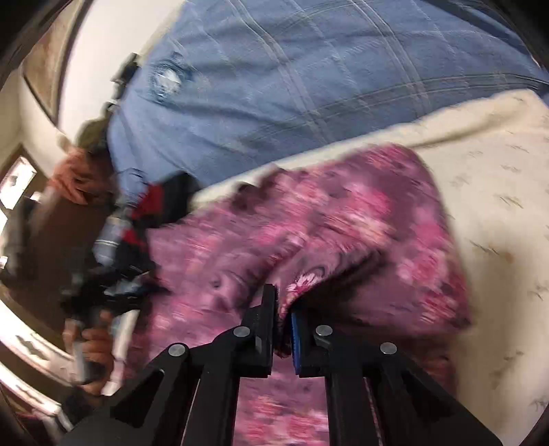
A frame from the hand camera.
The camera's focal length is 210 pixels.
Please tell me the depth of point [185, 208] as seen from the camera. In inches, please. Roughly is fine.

18 inches

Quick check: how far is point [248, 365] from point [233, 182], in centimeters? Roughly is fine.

37 centimeters

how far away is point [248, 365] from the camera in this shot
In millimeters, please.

65 millimeters

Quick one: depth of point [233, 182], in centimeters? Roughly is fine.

39 centimeters

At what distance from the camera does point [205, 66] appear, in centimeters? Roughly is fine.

27 centimeters

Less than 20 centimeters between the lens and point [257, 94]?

No

